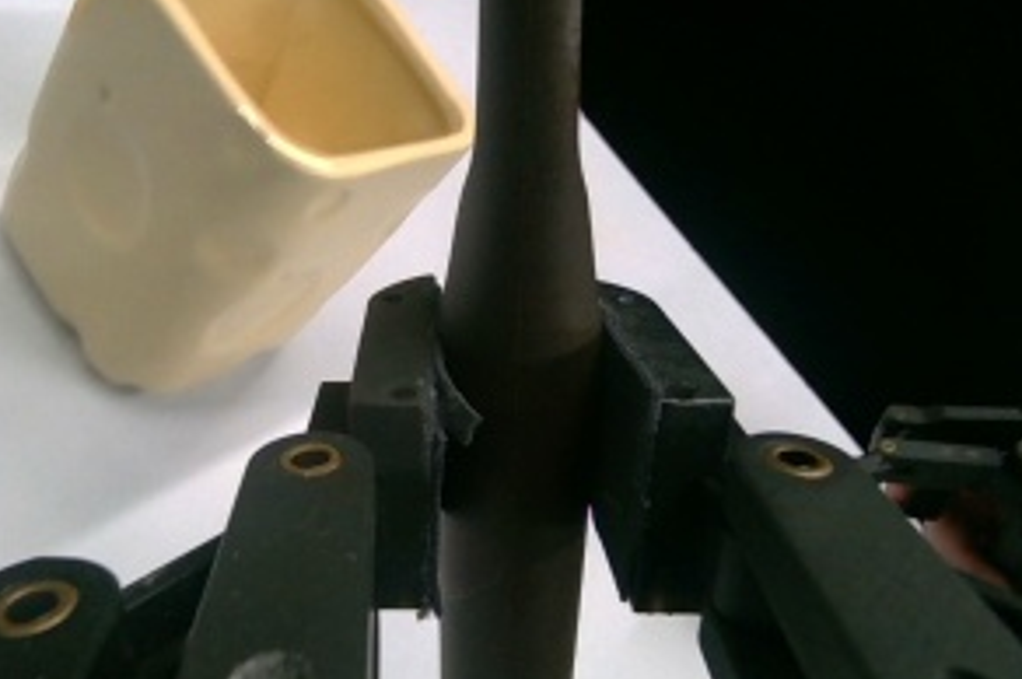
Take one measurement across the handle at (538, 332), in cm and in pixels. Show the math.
Actual size ≈ 1.9 cm
Edge pixels: (442, 332), (600, 332)
Size in pixels = 600 - 442 = 158 px
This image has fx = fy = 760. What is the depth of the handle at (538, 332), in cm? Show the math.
Depth = focal length × actual size / size in pixels = 760 × 1.9 / 158 = 9.1 cm
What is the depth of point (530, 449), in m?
0.090
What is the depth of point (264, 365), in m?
0.264
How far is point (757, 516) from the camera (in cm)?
6.8
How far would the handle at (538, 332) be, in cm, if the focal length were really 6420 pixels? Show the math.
Depth = focal length × actual size / size in pixels = 6420 × 1.9 / 158 = 77.2 cm
